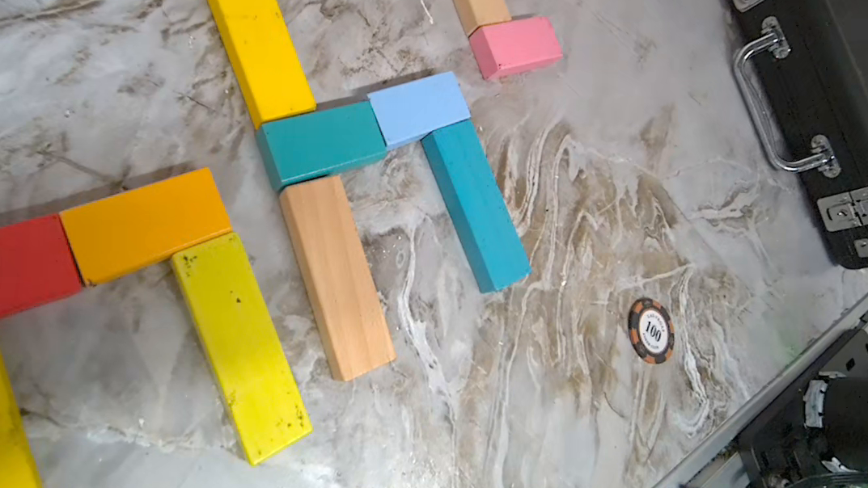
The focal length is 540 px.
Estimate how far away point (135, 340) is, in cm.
22.7
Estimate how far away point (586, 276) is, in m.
0.35
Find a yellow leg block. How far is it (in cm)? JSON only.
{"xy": [213, 271], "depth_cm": 23.3}
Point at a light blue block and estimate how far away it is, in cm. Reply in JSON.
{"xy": [472, 198], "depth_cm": 30.3}
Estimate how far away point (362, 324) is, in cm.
25.7
